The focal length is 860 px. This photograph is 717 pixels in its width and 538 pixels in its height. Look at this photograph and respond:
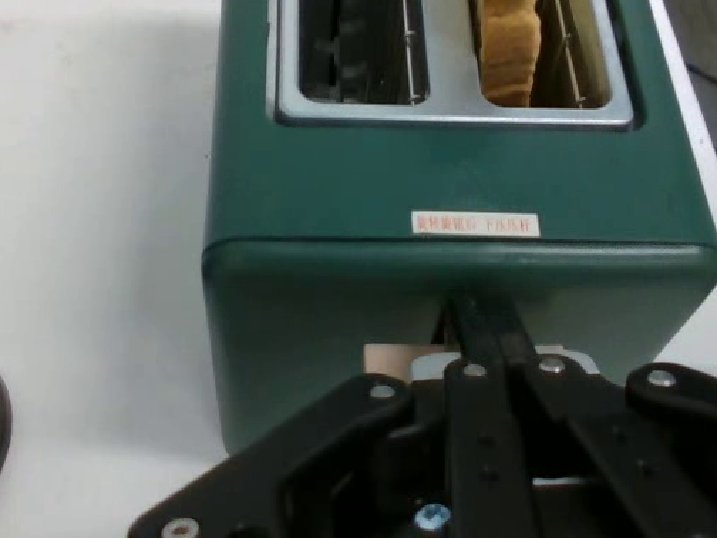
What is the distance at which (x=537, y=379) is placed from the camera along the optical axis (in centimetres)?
15.0

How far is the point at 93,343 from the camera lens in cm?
35.0

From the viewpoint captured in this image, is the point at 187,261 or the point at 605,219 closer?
the point at 605,219

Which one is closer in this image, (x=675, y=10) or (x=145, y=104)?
(x=145, y=104)

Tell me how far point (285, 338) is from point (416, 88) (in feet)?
0.262

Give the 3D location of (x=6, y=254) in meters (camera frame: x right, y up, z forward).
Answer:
(-0.150, 0.006, 0.367)

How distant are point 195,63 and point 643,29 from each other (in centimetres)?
25.0

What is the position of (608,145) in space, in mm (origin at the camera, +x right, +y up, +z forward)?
(63, 31, 218)

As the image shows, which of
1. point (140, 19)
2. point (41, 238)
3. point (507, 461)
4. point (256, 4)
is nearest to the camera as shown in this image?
point (507, 461)

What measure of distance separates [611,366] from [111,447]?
0.189m

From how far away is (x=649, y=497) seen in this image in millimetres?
108

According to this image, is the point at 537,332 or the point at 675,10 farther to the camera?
the point at 675,10

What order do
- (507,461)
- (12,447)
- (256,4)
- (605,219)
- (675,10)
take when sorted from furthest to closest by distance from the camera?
(675,10)
(12,447)
(256,4)
(605,219)
(507,461)

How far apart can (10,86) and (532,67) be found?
0.930ft

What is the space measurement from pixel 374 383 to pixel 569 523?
0.044m

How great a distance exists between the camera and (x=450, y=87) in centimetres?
22.4

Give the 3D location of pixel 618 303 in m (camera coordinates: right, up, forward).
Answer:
(0.064, -0.009, 0.215)

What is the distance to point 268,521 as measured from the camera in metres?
0.112

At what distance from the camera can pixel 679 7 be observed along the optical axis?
4.159ft

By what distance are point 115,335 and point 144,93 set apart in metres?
0.130

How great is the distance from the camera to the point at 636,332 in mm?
229

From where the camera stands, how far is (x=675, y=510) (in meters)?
0.105

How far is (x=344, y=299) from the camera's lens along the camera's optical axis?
0.207 metres
